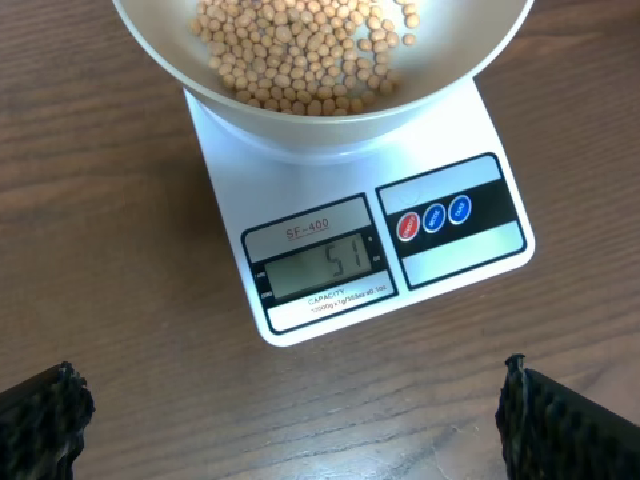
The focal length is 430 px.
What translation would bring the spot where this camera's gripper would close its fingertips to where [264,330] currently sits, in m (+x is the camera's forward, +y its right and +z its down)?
(0.120, -0.021, 0.011)

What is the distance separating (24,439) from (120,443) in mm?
165

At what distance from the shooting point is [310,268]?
0.220m

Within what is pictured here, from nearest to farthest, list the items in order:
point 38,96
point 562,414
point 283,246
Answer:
1. point 562,414
2. point 283,246
3. point 38,96

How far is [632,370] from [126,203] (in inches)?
11.38

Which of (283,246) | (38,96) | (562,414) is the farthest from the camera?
(38,96)

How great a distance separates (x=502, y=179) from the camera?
0.760 feet

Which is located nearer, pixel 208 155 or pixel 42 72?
pixel 208 155

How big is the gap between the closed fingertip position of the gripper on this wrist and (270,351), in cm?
13.7

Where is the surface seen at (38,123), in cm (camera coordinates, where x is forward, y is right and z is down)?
(24.3, -16.5, -6.8)

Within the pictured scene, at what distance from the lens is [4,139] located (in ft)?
0.786

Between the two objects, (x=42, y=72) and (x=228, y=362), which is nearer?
(x=228, y=362)

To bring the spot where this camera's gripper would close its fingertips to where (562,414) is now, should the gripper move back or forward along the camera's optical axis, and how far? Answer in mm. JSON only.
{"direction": "back", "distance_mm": 17}

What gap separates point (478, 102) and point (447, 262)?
0.289ft

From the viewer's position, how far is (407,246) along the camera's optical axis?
22.5 cm

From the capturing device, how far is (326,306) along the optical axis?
0.219m

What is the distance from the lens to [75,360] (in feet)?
0.725

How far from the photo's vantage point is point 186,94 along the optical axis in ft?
0.768

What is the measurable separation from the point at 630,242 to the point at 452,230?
108 mm

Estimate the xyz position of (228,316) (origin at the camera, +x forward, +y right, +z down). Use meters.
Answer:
(0.230, -0.049, 0.041)

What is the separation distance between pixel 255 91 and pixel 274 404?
158 millimetres

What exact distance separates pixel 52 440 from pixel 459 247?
19.5 cm

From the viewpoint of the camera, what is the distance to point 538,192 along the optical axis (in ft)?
0.830

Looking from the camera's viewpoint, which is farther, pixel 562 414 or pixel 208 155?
pixel 208 155

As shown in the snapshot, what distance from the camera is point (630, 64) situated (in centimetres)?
27.2

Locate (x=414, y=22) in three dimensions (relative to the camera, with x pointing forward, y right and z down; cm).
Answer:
(22.0, 4.7, -11.0)

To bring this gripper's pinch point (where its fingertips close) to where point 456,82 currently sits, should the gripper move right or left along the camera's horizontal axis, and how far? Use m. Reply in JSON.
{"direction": "right", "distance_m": 0.053}
